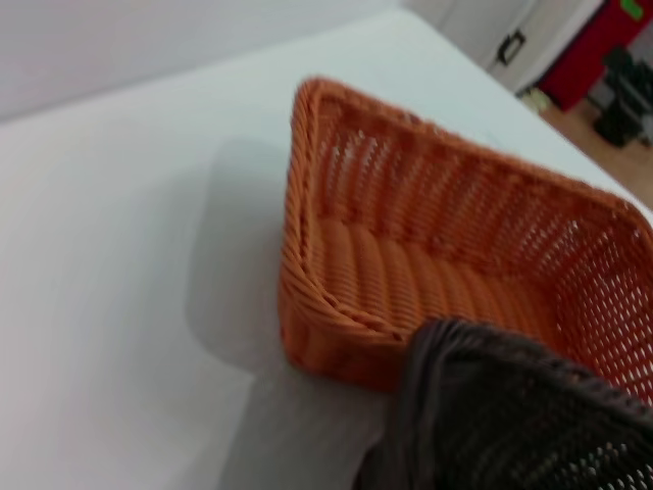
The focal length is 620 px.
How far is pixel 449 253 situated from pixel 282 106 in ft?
0.624

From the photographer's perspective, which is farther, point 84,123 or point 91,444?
point 84,123

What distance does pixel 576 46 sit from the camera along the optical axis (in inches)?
95.10

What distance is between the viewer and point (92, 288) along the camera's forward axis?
344 millimetres

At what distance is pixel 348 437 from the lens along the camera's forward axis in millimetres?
359

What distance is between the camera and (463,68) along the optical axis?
0.764 m

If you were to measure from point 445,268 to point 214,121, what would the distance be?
0.691 feet

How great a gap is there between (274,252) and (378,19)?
0.423 meters

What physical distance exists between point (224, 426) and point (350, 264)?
0.485 feet

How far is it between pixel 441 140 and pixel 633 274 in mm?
177

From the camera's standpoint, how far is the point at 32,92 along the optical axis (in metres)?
0.380

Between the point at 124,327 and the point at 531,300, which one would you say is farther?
the point at 531,300

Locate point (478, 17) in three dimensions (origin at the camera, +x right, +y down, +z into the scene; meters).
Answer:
(0.261, -0.380, 1.035)

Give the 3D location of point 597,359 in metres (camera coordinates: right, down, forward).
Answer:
(0.208, 0.084, 0.470)

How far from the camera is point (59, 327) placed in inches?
12.67

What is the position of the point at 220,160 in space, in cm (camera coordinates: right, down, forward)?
(-7.2, -6.4, 45.6)

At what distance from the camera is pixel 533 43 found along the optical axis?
84.48 inches

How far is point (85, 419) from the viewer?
0.983ft

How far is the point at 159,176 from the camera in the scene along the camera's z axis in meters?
0.418

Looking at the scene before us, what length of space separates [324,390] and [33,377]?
15.9 cm
